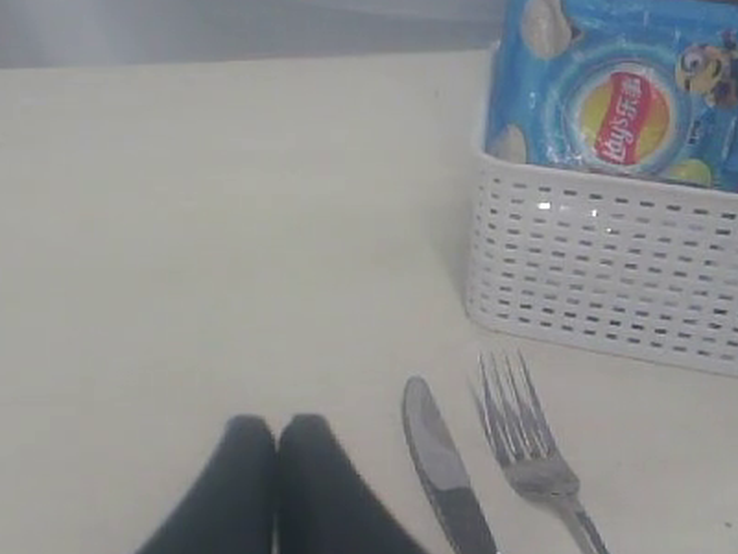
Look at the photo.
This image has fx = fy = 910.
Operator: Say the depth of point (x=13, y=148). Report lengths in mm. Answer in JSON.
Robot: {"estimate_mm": 545}
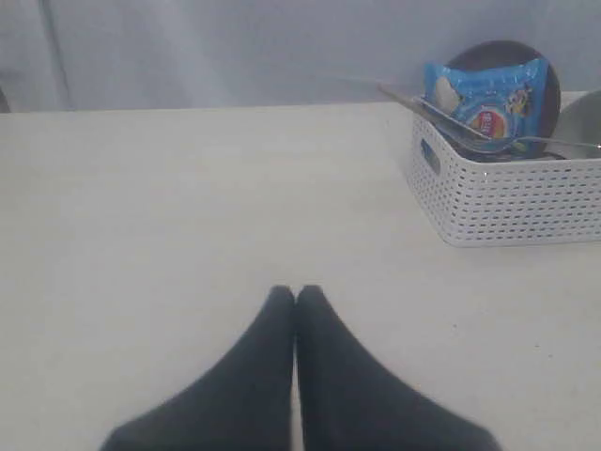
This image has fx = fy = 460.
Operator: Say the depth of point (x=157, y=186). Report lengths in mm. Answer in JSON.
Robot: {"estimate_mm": 494}
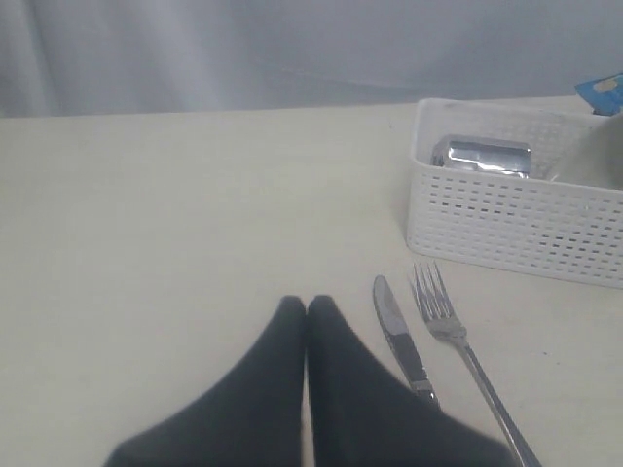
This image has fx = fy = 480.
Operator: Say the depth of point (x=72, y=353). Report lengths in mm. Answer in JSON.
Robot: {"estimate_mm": 332}
